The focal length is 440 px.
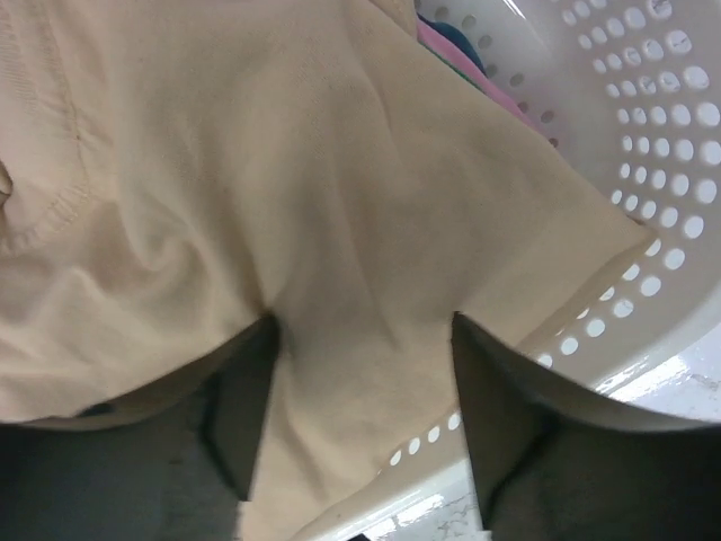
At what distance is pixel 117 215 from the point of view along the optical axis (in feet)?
0.468

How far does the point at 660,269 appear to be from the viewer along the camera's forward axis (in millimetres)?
146

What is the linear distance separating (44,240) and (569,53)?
20.8 cm

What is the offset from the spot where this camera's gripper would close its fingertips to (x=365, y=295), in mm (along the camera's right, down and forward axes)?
(1, -11, -4)

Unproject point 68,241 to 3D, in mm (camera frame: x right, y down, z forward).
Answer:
(-100, -10, 147)

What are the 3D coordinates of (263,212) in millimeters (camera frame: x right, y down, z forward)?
(-30, -18, 129)

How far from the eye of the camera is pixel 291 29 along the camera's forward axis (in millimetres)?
115

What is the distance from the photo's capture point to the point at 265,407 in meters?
0.137

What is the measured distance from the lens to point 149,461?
0.212ft

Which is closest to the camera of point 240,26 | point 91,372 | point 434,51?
point 240,26

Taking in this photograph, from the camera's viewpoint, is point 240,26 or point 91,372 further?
point 91,372

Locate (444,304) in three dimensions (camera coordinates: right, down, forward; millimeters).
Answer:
(27, 11, 151)

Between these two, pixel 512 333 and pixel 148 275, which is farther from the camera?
pixel 512 333

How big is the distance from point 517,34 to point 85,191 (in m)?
0.175

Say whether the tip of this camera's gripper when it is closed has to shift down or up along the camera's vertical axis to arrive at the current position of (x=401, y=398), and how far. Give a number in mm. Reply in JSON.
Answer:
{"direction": "down", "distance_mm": 29}

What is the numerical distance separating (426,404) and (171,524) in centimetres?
11.0

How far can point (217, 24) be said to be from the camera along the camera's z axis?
0.113m

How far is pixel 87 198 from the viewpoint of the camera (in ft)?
0.470

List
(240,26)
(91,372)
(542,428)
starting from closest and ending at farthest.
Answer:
1. (542,428)
2. (240,26)
3. (91,372)

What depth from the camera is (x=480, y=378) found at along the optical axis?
114 millimetres

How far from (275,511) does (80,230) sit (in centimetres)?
13.8

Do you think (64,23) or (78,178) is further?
(78,178)

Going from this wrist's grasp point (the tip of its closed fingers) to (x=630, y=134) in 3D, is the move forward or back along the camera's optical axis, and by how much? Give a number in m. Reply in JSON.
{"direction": "forward", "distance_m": 0.024}

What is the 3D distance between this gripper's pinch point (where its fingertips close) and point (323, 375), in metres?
0.024

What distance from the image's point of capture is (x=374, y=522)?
7.49 inches

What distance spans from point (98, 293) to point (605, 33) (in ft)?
0.627

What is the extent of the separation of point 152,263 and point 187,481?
80 mm
